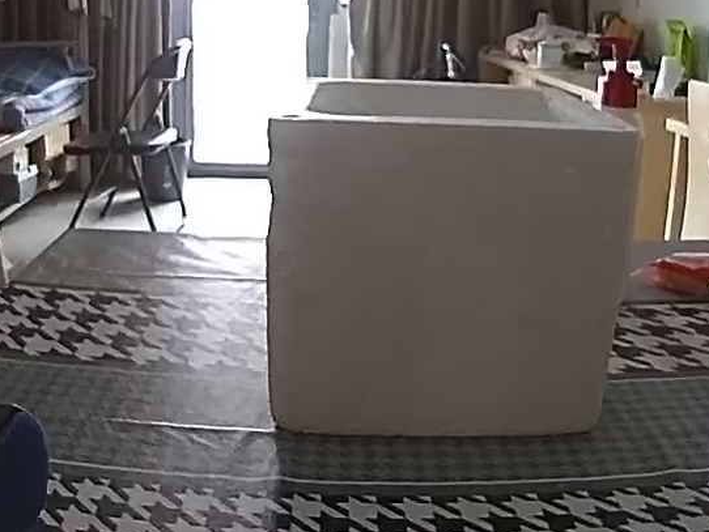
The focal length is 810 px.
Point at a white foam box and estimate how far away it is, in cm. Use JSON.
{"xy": [448, 228], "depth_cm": 36.7}
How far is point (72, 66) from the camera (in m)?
3.664
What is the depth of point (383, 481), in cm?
35.3
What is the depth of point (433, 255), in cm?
37.0
